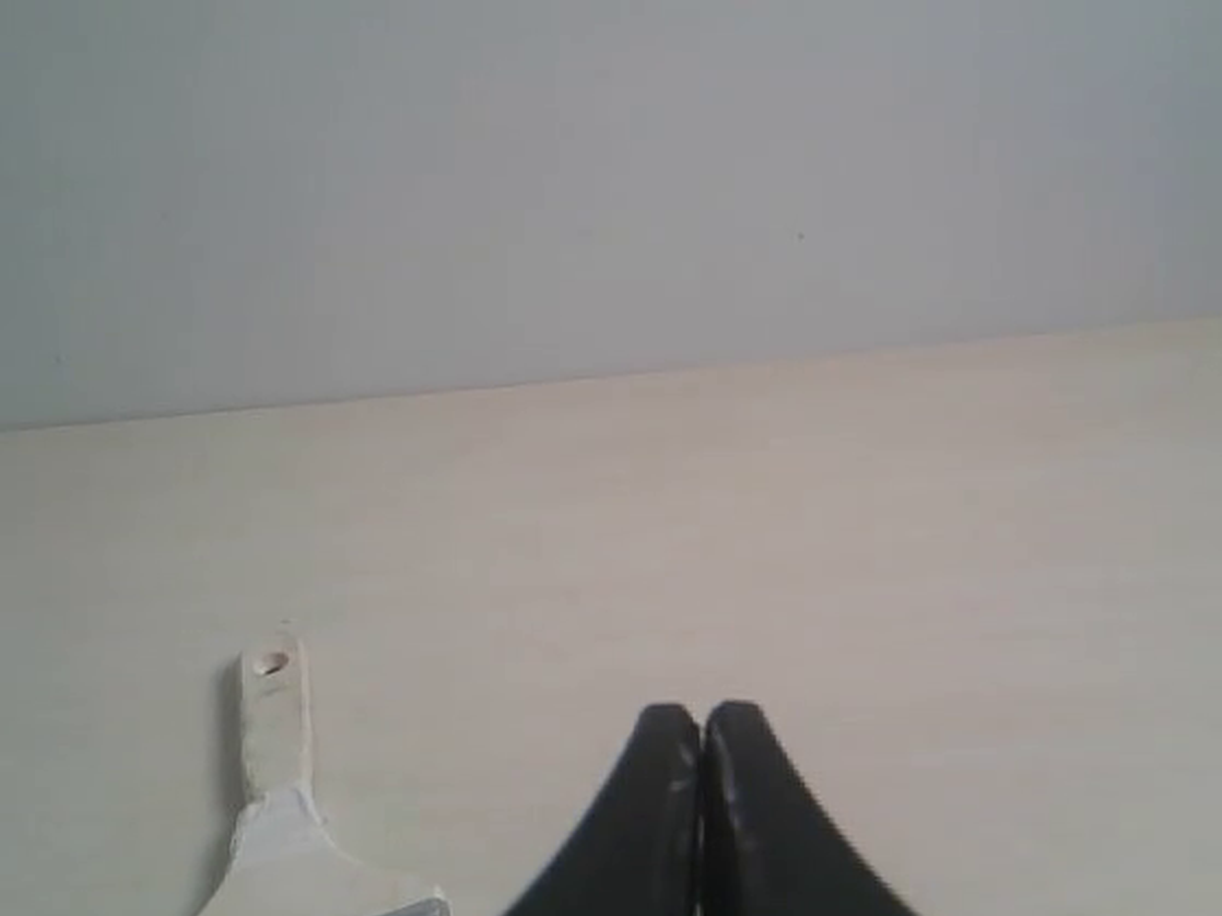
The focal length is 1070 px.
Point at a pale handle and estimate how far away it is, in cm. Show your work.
Pixel: (274, 709)
Edge pixels: (241, 718), (308, 715)
Apparent span = sqrt((308 - 241)^2 + (718 - 715)^2) = 67 px
Real span ≈ 2.6 cm
Distance = focal length * real span / apparent span = 1070 * 2.6 / 67 = 41.5 cm
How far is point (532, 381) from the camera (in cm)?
68.7
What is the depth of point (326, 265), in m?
0.635
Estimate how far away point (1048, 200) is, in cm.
65.6
